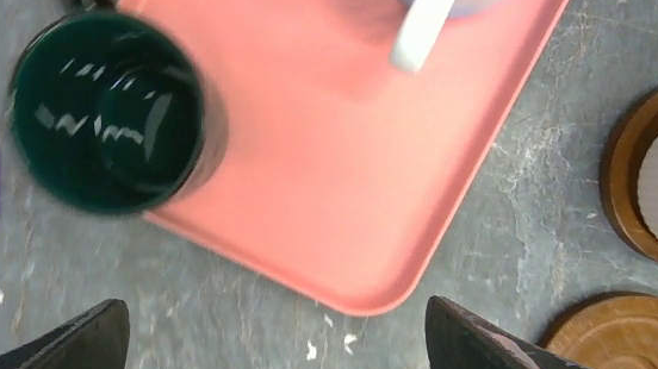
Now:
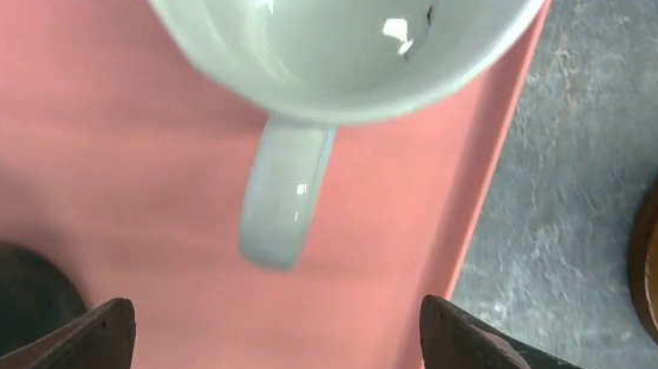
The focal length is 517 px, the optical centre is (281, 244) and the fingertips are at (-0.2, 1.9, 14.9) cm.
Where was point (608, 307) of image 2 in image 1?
[583, 192]
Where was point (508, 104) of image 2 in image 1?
[549, 26]
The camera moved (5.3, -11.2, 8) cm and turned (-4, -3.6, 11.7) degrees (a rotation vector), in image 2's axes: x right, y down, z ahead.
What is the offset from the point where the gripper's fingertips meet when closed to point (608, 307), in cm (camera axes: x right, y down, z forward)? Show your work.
In image 1: (583, 192)
Lens distortion: small
Without the rotation = (583, 192) rotated by (4, 3.6, -11.7) degrees = (611, 85)
Shift in y = 85 - 307 = -222 px
Pixels from centre = 85 - 244 = -159 px
Depth = (focal length * move down - pixels from centre * move ahead) / shift = (517 * (-11.2) - (-159) * 8) / (-222) = (-5790.4 - (-1272)) / (-222) = -4518.4 / (-222) = 20.4 cm
Right of the camera ≈ 13.1 cm
Down from the camera ≈ 2.5 cm
Offset = (right, down, depth) - fingertips = (13.1, 2.5, 20.4) - (-0.2, 1.9, 14.9) = (13.3, 0.6, 5.5) cm
If I closed now, would that point be between the fingertips? no
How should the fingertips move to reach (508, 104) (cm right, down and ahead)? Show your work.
In image 1: (549, 26)
Lens distortion: small
Without the rotation = (549, 26) rotated by (4, 3.6, -11.7) degrees = (544, -84)
Shift in y = -84 - 104 = -188 px
Pixels from centre = -84 - 244 = -328 px
Depth = (focal length * move down - pixels from centre * move ahead) / shift = (517 * (-11.2) - (-328) * 8) / (-188) = (-5790.4 - (-2624)) / (-188) = -3166.4 / (-188) = 16.8 cm
Right of the camera = (x - centre x) * depth / focal length = (508 - 281) * 16.8 / 517 = 7.4 cm
Down from the camera = (y - centre y) * depth / focal length = (104 - 244) * 16.8 / 517 = -4.5 cm
Offset = (right, down, depth) - fingertips = (7.4, -4.5, 16.8) - (-0.2, 1.9, 14.9) = (7.6, -6.4, 1.9) cm
If I closed now, would that point be between the fingertips? no
